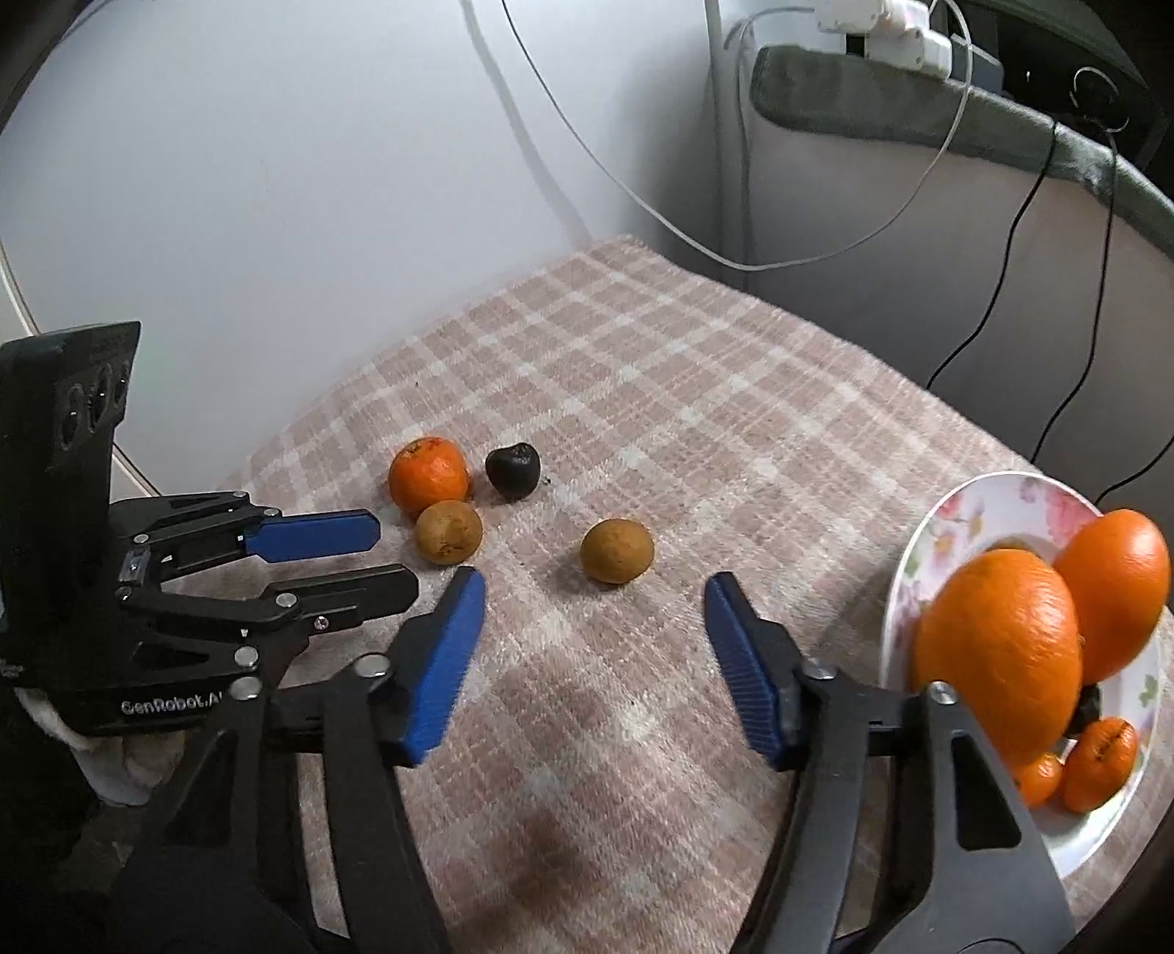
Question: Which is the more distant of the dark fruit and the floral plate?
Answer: dark fruit

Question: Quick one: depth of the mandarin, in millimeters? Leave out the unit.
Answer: 191

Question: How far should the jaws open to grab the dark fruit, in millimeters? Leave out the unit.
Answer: 25

